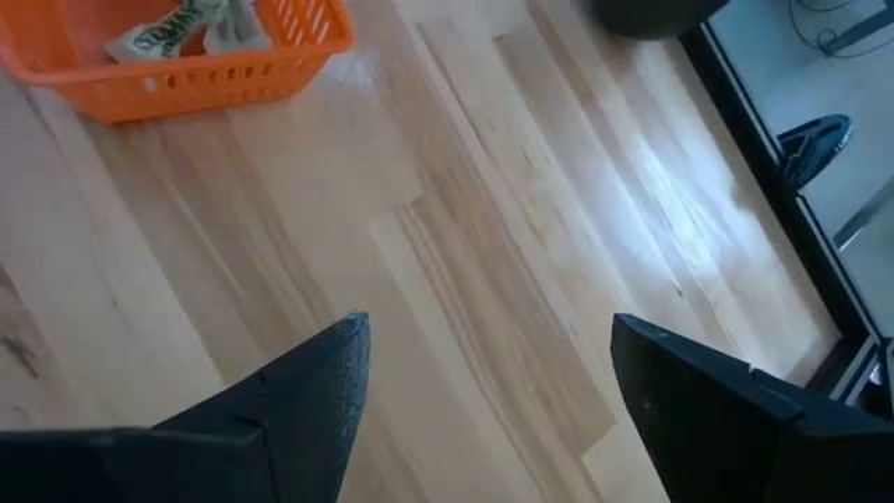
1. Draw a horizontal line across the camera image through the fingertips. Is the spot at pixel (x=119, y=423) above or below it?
In the camera image, the spot at pixel (x=119, y=423) is below the fingertips.
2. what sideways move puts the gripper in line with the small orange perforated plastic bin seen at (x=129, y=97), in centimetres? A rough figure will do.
It comes to 13cm left.
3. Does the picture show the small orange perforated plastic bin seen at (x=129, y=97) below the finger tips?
No.
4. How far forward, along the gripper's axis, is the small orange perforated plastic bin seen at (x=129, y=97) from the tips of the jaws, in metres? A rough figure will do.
That'd be 0.08m.
